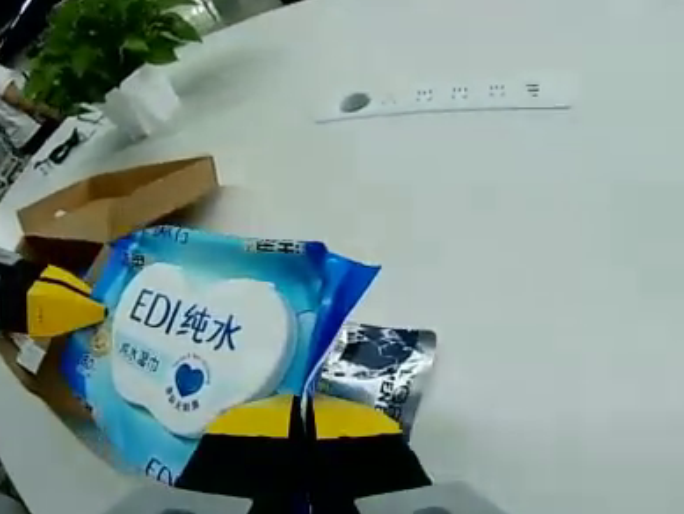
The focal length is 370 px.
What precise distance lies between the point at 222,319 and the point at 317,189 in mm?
230

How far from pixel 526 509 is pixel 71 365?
0.901ft

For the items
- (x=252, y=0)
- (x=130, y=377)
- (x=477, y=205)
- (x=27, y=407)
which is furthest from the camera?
(x=252, y=0)

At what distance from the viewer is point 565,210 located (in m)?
0.248

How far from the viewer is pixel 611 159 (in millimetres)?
253

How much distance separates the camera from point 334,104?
438 millimetres

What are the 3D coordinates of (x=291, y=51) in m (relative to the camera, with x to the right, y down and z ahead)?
(-0.088, -0.379, 0.608)

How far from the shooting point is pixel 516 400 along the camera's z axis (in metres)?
0.193

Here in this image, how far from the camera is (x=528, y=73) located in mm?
350

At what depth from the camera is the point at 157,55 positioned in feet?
1.718

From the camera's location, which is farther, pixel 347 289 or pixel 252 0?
pixel 252 0

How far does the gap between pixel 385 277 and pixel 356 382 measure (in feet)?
0.273

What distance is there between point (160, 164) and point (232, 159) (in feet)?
0.312

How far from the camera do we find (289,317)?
0.458 ft

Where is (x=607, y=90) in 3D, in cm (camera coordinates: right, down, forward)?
(29.4, -16.9, 29.4)

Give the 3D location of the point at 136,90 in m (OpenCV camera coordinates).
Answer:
(-0.372, -0.303, 0.553)

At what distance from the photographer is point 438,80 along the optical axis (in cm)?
39.6

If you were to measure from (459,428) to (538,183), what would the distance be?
197mm

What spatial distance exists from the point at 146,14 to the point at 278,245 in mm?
626

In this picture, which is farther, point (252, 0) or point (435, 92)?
point (252, 0)

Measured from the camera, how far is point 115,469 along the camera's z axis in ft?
0.803

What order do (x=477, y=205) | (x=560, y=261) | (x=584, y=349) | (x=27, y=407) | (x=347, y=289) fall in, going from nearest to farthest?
1. (x=347, y=289)
2. (x=584, y=349)
3. (x=560, y=261)
4. (x=477, y=205)
5. (x=27, y=407)

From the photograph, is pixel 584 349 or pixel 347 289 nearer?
pixel 347 289
